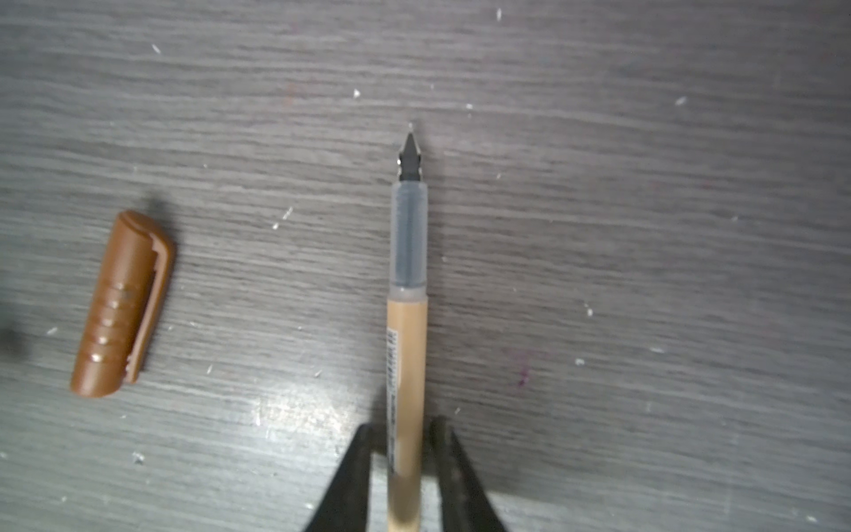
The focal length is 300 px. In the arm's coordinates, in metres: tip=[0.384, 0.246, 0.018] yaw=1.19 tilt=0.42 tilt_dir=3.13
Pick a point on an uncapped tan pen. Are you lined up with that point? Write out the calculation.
Uncapped tan pen: at (408, 350)
Going straight down, the gripper lands at: (405, 438)
Error right in the picture ≈ 0.002 m
Error up in the picture ≈ 0.029 m
Picture right, in the arm's axes = (cos(yaw), sin(yaw)) = (cos(1.19), sin(1.19)) = (0.372, 0.928)
Picture up, in the arm's axes = (-sin(yaw), cos(yaw)) = (-0.928, 0.372)
Move = error right × picture right + error up × picture up = 0.002 × (0.372, 0.928) + 0.029 × (-0.928, 0.372) = (-0.026, 0.013) m
Target = tip + move = (0.384, 0.246) + (-0.026, 0.013) = (0.358, 0.259) m
Distance to move = √((-0.026)² + 0.013²) = 0.029 m
Lined up (within 0.02 m)? 0.029 ≥ 0.02, so no
